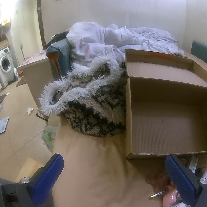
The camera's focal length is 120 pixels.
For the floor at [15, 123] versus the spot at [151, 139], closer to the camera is the spot at [151, 139].
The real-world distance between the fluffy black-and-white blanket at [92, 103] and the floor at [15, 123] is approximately 129.1 centimetres.
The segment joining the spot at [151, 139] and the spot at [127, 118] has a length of 10.2 centimetres.
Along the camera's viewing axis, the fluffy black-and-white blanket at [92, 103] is 33.4 centimetres out.
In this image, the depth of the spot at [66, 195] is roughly 20.6 centimetres.
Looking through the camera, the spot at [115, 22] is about 139.1 centimetres away.
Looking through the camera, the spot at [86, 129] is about 34.0 centimetres away.
